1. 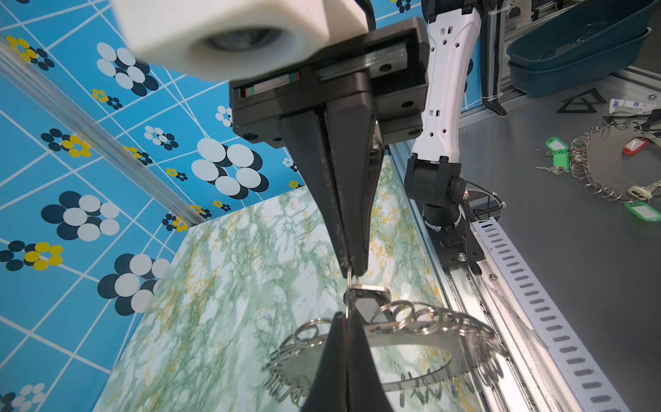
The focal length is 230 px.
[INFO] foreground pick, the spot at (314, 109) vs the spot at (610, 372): the spot at (314, 109)
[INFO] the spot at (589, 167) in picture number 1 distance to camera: 416 mm
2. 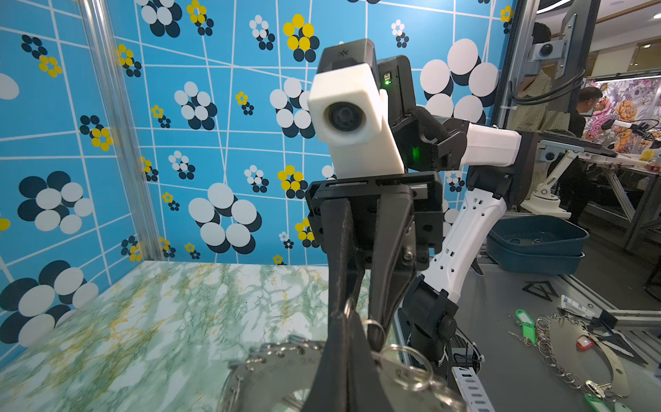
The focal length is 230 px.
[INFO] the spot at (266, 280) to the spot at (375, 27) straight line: 678 mm
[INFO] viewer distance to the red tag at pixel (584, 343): 486 mm
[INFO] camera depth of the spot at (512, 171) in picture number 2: 394 mm
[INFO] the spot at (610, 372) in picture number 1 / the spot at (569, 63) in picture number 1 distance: 587 mm
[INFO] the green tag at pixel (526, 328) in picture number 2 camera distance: 512 mm
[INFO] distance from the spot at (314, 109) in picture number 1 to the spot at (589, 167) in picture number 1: 550 mm
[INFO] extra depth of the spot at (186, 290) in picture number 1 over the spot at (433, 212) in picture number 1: 158 mm
